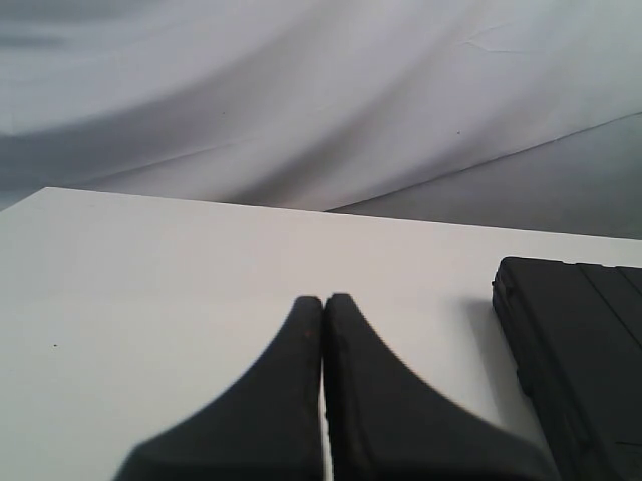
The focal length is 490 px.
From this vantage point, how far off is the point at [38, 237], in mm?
605
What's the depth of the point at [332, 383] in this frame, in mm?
98
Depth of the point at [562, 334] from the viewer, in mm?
370
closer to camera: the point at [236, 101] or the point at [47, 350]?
point at [47, 350]
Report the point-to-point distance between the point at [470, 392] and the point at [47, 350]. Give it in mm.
353
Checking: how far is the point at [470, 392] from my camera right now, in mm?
396
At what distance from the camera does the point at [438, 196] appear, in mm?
931
